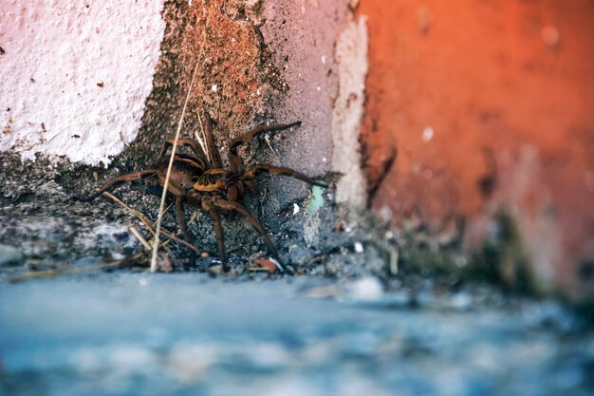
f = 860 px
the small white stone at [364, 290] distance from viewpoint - 18.8cm
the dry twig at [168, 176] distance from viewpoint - 23.7cm
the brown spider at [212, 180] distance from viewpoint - 24.7cm
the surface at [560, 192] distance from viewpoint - 17.0cm
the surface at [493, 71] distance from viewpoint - 17.7cm
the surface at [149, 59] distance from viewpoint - 25.2cm
